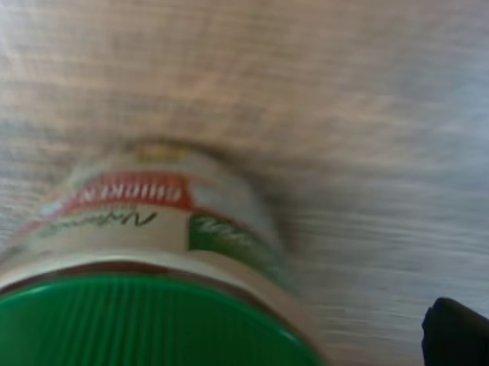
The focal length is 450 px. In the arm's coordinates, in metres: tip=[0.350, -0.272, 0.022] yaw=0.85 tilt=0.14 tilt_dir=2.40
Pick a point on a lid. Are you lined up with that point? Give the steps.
Lid: pixel (93, 345)
Going straight down, the gripper lands at: (186, 251)
Error right in the image ≈ -0.011 m
Error up in the image ≈ 0.025 m, ignoring height (the point only appears below the landing spot because of the viewpoint)
Image right, in the arm's axes = (cos(yaw), sin(yaw)) = (cos(0.85), sin(0.85)) = (0.660, 0.751)
Image up, in the arm's axes = (-sin(yaw), cos(yaw)) = (-0.751, 0.660)
Move = error right × image right + error up × image up = -0.011 × (0.660, 0.751) + 0.025 × (-0.751, 0.660) = (-0.026, 0.008) m
New position = tip + move = (0.350, -0.272) + (-0.026, 0.008) = (0.324, -0.264) m
Distance to move = √((-0.026)² + 0.008²) = 0.027 m
Lined up (within 0.02 m)? 0.027 ≥ 0.02, so no
